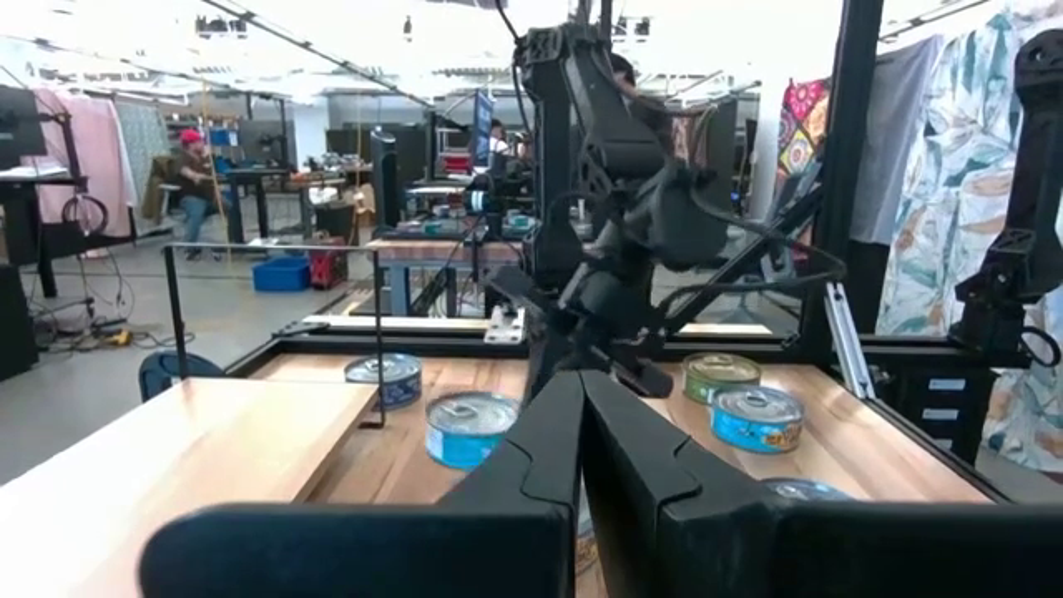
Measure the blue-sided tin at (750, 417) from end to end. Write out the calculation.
Actual span ≈ 8.0 cm
Edge pixels: (711, 410), (800, 427)
Span in pixels = √((800 − 711)² + (427 − 410)²) = 91 px
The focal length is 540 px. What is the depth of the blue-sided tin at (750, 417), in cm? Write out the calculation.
Distance from the camera = focal length × actual span ÷ span in pixels = 540 × 8.0 ÷ 91 = 47.5 cm
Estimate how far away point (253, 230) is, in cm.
415.6
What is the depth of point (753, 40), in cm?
369.7
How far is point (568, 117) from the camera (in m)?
0.645
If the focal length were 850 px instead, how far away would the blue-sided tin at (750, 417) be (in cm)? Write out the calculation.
Distance from the camera = focal length × actual span ÷ span in pixels = 850 × 8.0 ÷ 91 = 74.7 cm
